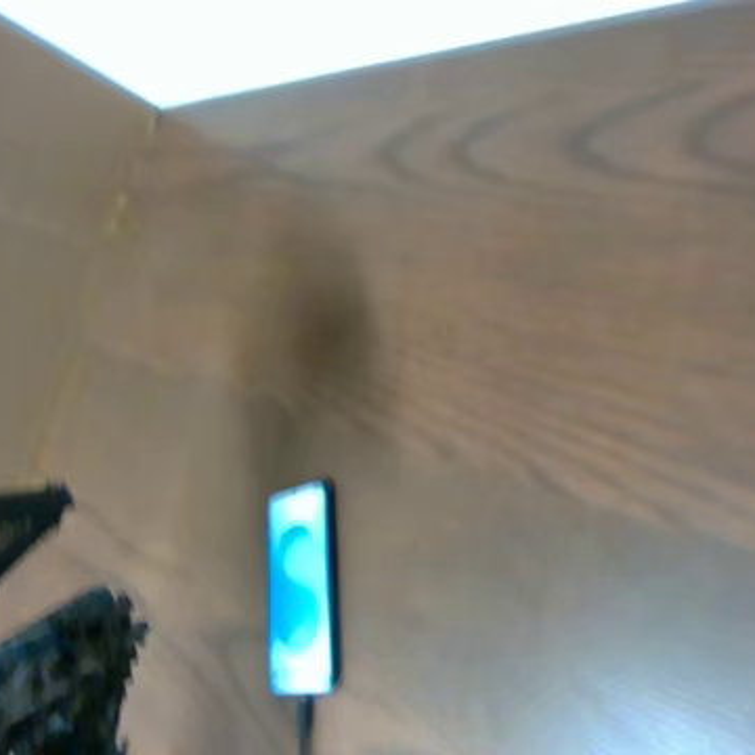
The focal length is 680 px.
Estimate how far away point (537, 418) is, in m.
0.462
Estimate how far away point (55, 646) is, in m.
0.077
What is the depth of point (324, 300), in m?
0.630
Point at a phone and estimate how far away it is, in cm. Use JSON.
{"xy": [305, 600], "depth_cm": 54.0}
